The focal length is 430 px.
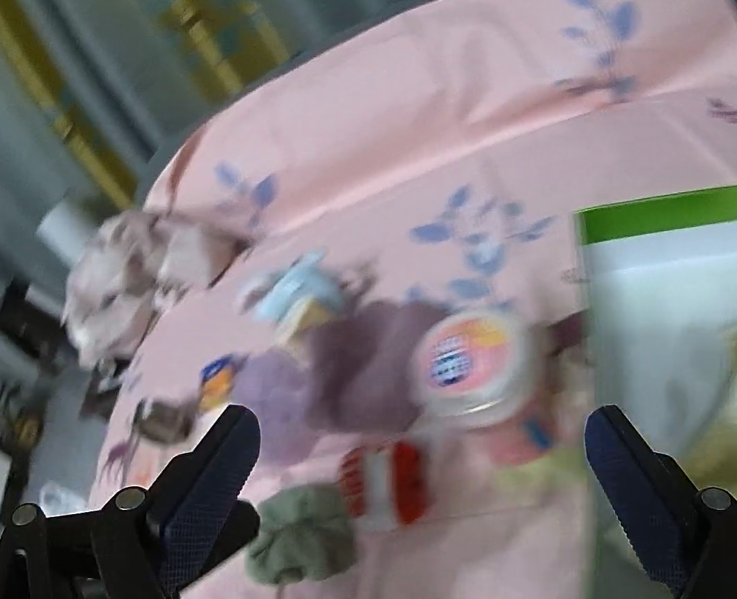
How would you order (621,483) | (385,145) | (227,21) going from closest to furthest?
(621,483), (385,145), (227,21)

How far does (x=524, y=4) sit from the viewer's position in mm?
449

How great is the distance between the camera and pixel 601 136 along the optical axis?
425 millimetres

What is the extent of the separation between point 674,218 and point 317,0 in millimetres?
913

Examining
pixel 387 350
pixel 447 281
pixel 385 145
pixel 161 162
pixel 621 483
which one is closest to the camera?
pixel 621 483

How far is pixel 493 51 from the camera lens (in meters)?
0.49

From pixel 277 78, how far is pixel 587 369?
0.60 meters

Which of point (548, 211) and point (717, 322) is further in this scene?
point (548, 211)

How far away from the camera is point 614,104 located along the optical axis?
45.5cm

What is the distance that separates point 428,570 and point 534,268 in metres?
0.26

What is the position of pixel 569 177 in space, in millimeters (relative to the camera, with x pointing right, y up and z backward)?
(211, 131, -408)

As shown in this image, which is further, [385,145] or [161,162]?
[161,162]

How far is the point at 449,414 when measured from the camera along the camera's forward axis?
0.21 m

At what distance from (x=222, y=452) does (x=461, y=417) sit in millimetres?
141

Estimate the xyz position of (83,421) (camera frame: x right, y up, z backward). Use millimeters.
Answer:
(-1233, -517, -1487)

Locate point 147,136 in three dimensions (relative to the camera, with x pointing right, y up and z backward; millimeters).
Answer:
(-594, 417, -966)

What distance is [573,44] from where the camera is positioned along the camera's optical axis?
0.43 meters

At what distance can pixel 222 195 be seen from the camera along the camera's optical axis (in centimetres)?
66.1

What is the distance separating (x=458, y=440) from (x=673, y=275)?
0.21 m

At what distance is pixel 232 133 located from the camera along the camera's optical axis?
2.058 ft

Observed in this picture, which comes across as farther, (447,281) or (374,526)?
(447,281)

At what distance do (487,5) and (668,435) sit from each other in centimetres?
56.3

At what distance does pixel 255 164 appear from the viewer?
0.63 metres
